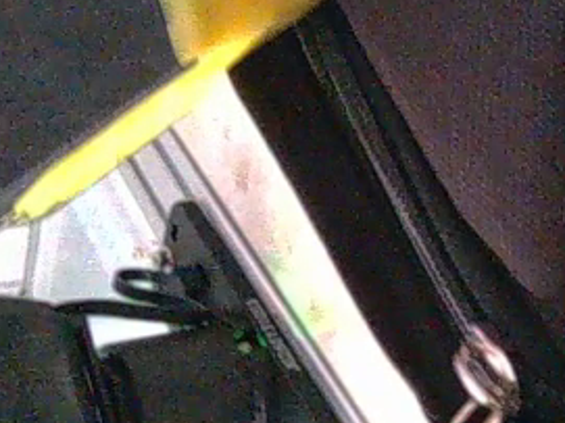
pixel (115,34) depth (from camera): 11.7 cm
pixel (209,401) depth from viewpoint: 34.5 cm
pixel (132,286) camera distance: 39.9 cm
range to pixel (90,238): 57.9 cm
pixel (167,284) z distance from camera: 43.4 cm
true distance pixel (174,288) to pixel (115,34): 32.1 cm
measured distance pixel (90,238) to pixel (167,284): 16.2 cm
